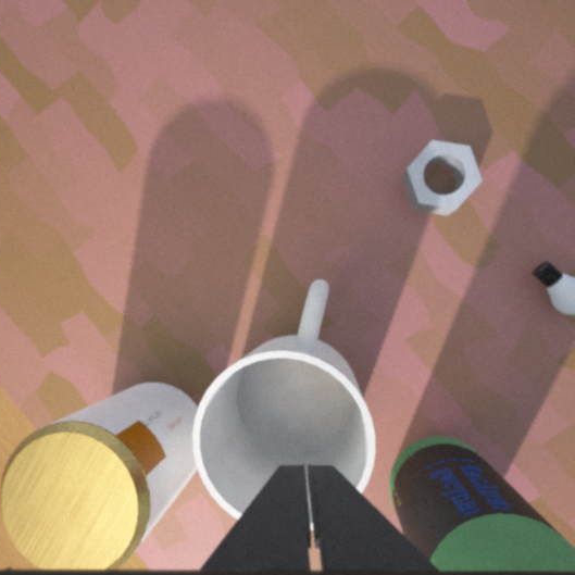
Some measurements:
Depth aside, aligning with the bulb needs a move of 15.7 centimeters right and 2.7 centimeters up.
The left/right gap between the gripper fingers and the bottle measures 7.3 centimeters right.
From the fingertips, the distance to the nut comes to 21.8 centimeters.
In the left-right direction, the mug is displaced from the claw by 0.5 centimeters left.
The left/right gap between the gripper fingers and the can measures 8.9 centimeters left.
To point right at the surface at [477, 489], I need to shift 8.4 centimeters right and 4.8 centimeters down.
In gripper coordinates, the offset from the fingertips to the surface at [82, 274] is 14.7 centimeters left, 2.3 centimeters up and 18.5 centimeters forward.
